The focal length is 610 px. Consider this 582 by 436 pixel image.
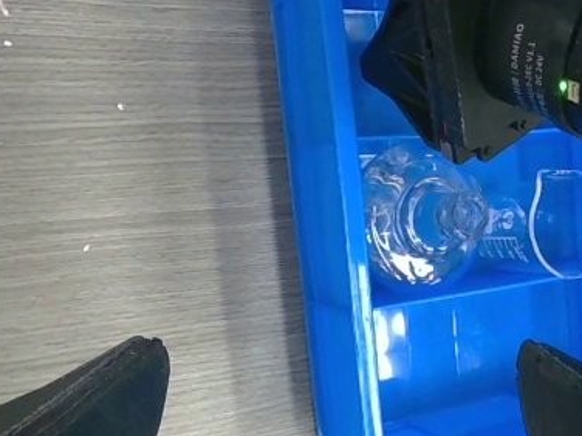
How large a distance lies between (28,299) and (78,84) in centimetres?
10.8

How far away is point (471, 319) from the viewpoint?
0.370 meters

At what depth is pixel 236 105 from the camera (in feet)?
1.108

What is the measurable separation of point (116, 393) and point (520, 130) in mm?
182

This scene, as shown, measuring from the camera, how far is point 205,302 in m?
0.328

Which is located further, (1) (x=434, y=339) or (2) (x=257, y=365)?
(1) (x=434, y=339)

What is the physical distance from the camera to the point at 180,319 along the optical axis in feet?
1.062

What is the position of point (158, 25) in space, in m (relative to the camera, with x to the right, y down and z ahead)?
(-0.067, -0.098, 0.328)

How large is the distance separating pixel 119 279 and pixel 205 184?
2.57 inches

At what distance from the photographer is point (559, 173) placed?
1.136 feet

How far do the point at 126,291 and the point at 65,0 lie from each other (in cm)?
14.4

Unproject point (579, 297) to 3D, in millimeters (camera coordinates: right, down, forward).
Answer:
(188, 51, 377)

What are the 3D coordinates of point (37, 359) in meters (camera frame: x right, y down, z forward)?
(-0.123, 0.069, 0.303)

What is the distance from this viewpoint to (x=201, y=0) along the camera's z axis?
335 millimetres

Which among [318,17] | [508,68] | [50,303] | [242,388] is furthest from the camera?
[242,388]

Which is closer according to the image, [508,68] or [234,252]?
[508,68]

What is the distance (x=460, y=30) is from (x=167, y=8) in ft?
0.600

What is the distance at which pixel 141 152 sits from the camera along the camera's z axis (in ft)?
1.058

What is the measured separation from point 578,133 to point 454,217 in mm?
112

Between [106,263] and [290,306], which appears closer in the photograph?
[106,263]

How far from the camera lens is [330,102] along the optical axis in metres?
0.262

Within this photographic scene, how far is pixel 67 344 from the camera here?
308 mm

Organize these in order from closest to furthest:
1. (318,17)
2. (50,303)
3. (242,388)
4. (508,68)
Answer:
(508,68) → (318,17) → (50,303) → (242,388)
